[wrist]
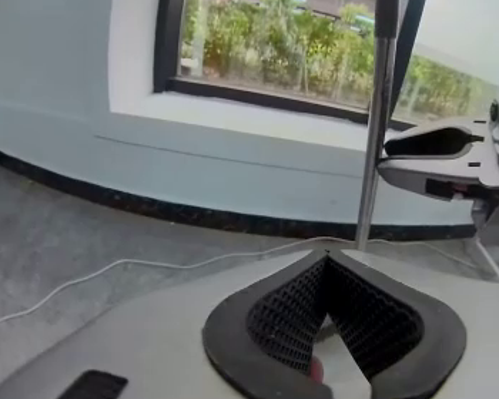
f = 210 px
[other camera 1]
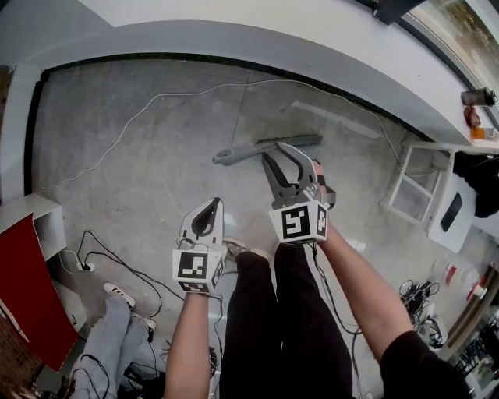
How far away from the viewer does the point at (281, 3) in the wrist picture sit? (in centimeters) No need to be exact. Around 60 cm
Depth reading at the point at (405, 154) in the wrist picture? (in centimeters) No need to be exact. Around 18 cm
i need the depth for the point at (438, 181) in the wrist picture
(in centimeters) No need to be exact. Around 13 cm
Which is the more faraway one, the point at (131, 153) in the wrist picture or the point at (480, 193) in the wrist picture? The point at (131, 153) in the wrist picture
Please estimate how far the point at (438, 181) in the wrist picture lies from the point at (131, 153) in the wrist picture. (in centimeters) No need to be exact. Around 77 cm
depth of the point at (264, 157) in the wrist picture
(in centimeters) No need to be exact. Around 61 cm
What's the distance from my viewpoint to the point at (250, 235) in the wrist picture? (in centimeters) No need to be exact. Around 80 cm
